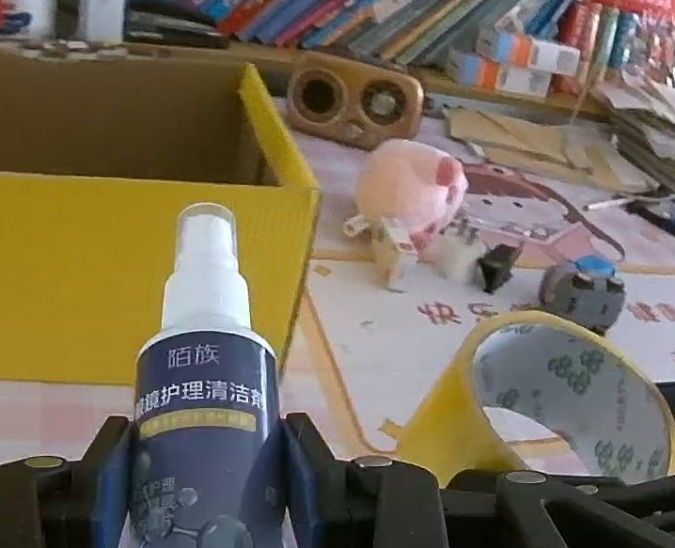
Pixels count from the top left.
> distance from camera to pixel (x=447, y=241)? Give it in cm.
52.0 cm.
> Say how far pixel (x=447, y=241) is from pixel (x=130, y=89). Give it in cm.
25.5 cm.
> In the actual world, pixel (x=431, y=539) is how far from pixel (x=204, y=516)? Give it in cm.
5.1 cm.
> Pixel (x=204, y=54) is less than 200 cm from camera, true? (Y/N)
Y.
